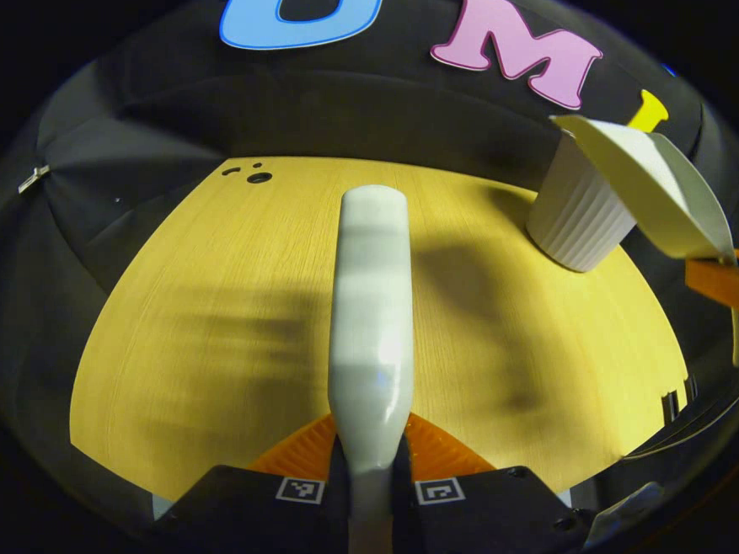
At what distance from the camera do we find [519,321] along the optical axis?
1.027 feet

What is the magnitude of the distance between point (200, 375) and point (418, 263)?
0.310 m

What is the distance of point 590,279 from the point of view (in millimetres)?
393

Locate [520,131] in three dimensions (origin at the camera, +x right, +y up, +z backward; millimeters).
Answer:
(329, 368, -441)

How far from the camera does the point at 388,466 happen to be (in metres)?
0.082

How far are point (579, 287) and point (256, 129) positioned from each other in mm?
740

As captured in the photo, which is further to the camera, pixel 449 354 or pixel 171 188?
pixel 171 188

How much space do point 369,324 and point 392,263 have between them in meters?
0.033

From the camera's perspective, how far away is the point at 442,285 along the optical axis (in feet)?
1.115

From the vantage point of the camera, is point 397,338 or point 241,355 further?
point 241,355

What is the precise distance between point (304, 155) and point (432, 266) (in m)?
0.436

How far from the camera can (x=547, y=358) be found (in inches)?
10.83

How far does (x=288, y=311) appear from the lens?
288mm

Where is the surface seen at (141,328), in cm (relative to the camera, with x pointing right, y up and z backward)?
(-28.3, -6.8, -23.9)

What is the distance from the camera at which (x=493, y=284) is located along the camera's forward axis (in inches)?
13.91

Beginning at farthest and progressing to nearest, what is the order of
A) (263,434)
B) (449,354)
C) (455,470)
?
(449,354) → (263,434) → (455,470)

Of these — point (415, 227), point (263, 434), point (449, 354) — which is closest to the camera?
point (263, 434)

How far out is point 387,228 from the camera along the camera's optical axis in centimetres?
12.6

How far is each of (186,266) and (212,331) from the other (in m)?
0.131

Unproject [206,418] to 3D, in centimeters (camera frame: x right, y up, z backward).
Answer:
(-15.8, -15.1, -18.9)

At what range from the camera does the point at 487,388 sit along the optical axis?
246mm

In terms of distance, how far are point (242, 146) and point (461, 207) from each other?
51.5 cm

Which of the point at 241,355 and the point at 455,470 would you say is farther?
the point at 241,355
